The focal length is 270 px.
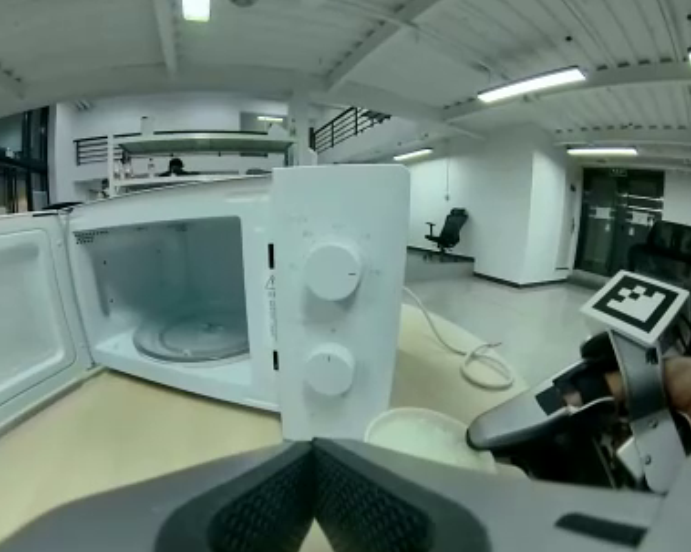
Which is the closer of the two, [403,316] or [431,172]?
[403,316]

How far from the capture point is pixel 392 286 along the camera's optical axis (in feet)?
0.636

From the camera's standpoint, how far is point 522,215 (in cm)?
453.3

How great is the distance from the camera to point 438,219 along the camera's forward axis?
19.477ft

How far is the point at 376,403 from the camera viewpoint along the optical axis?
21.7 cm

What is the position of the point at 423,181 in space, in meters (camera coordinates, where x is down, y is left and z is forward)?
(-2.132, -1.768, 6.071)

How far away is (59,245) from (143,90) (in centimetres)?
375.6

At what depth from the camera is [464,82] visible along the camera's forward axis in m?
3.348

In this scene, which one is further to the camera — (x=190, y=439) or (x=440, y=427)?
(x=190, y=439)

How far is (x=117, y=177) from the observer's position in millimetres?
2145

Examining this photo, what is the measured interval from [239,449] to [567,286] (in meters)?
6.798

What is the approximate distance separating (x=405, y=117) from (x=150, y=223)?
471.1 centimetres

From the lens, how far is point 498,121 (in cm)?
434.7

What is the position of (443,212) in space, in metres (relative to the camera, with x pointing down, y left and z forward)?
(-1.377, -2.107, 5.812)

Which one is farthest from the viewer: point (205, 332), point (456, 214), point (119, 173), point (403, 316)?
point (456, 214)

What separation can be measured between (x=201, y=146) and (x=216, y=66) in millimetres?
1137

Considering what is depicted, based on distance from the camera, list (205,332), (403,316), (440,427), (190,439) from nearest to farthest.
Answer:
(440,427), (190,439), (205,332), (403,316)

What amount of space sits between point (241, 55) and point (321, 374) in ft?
12.343

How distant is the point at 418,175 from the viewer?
20.201 feet

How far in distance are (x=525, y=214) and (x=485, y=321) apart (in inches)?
103.96

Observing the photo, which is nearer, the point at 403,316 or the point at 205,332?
the point at 205,332

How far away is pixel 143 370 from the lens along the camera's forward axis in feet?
0.990

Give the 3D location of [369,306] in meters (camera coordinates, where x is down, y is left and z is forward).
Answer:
(0.022, -0.017, 0.199)
